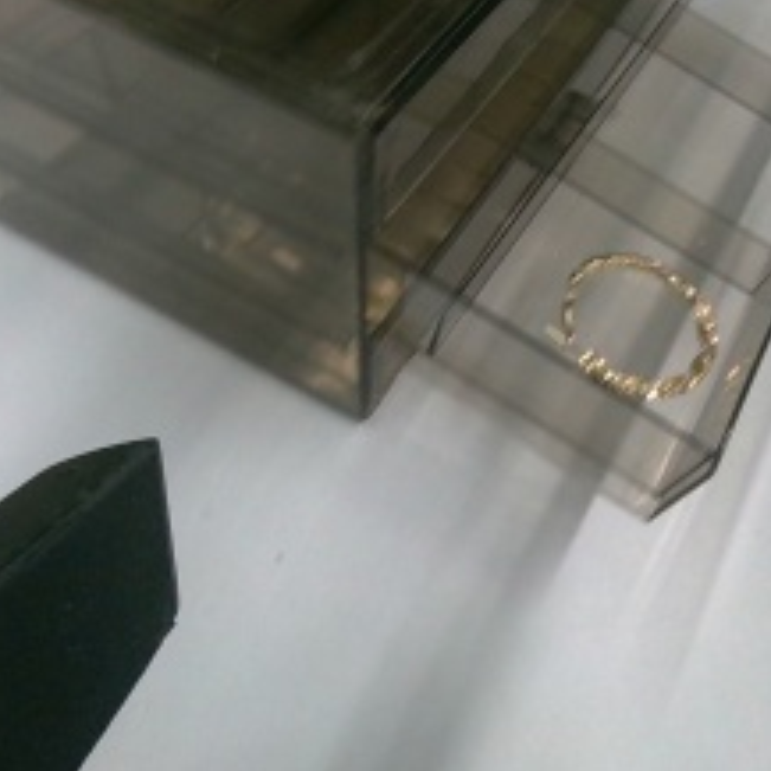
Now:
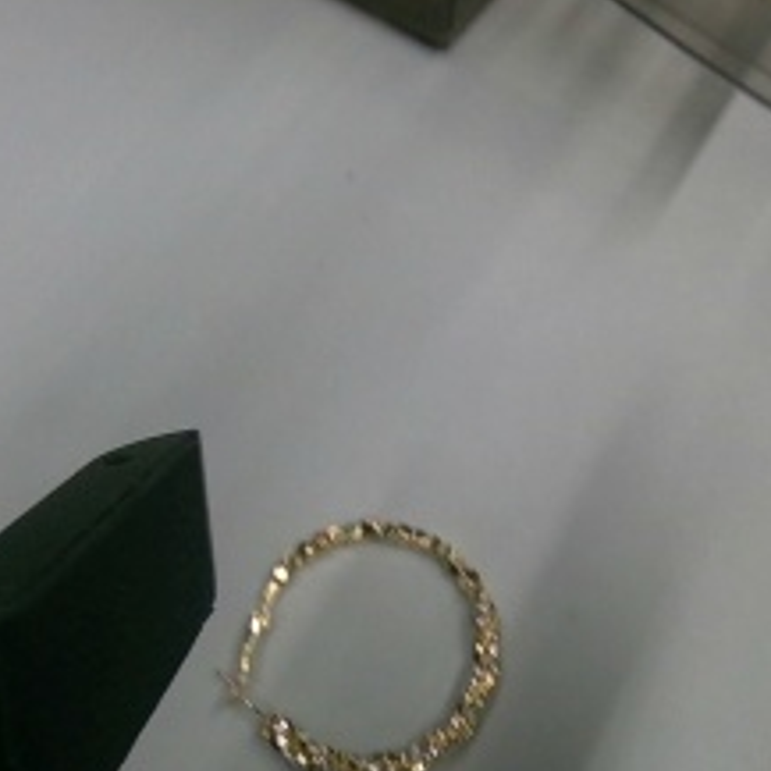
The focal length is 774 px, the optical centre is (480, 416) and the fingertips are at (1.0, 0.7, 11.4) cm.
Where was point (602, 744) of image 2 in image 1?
out of view
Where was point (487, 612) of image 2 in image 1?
out of view
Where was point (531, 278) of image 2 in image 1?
[436, 647]
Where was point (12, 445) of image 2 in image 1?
out of view
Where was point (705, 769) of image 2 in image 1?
out of view
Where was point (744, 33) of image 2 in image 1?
[599, 436]
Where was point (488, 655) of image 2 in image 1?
out of view
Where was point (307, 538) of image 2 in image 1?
out of view
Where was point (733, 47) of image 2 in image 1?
[590, 452]
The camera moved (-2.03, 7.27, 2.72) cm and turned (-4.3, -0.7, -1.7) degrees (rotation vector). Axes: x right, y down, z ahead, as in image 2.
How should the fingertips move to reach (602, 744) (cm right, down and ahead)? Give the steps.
Match in image 1: out of view, so can't triangulate
Estimated depth ~ 13.4 cm
Right of the camera = (x - centre x) * depth / focal length = (602 - 480) * 13.4 / 774 = 2.1 cm
Down from the camera = (y - centre y) * depth / focal length = (744 - 416) * 13.4 / 774 = 5.7 cm
Offset = (right, down, depth) - fingertips = (2.1, 5.7, 13.4) - (1.0, 0.7, 11.4) = (1.1, 5.0, 2.0) cm
Between the fingers? no
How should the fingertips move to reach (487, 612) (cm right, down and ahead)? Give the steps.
Match in image 1: out of view, so can't triangulate
Estimated depth ~ 13.9 cm
Right of the camera = (x - centre x) * depth / focal length = (487 - 480) * 13.9 / 774 = 0.1 cm
Down from the camera = (y - centre y) * depth / focal length = (612 - 416) * 13.9 / 774 = 3.5 cm
Offset = (right, down, depth) - fingertips = (0.1, 3.5, 13.9) - (1.0, 0.7, 11.4) = (-0.9, 2.8, 2.5) cm
Between the fingers? no
